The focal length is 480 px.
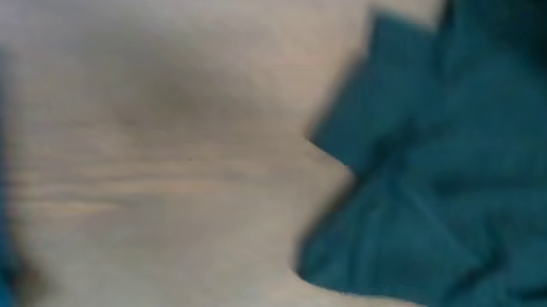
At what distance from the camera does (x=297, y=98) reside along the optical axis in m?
0.46

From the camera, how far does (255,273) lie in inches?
15.62

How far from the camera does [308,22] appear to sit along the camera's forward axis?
489mm

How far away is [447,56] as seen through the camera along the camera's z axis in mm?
501

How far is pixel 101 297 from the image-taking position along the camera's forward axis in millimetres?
374

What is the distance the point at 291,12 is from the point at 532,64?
0.28 m

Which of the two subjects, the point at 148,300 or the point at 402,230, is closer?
the point at 148,300

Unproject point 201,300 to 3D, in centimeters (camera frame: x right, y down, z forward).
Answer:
(-5.6, 11.7, 38.4)

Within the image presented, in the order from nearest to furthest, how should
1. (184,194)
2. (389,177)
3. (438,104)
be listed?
(184,194)
(389,177)
(438,104)

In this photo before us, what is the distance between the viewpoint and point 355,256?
0.41 m

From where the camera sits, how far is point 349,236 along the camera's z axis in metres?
0.41

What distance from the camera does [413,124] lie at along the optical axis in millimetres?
468

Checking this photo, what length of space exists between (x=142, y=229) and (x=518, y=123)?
388 millimetres

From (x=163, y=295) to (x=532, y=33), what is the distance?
19.12 inches

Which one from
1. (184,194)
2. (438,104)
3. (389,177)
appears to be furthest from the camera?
(438,104)

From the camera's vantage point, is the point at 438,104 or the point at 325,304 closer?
the point at 325,304

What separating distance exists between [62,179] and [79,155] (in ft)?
0.07

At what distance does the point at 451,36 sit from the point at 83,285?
428mm

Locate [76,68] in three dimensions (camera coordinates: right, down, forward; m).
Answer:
(-0.164, -0.070, 0.435)

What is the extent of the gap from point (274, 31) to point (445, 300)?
301 mm

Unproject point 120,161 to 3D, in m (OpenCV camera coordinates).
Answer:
(-0.123, 0.008, 0.413)

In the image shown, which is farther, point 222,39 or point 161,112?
point 222,39

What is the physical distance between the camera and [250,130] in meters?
0.44
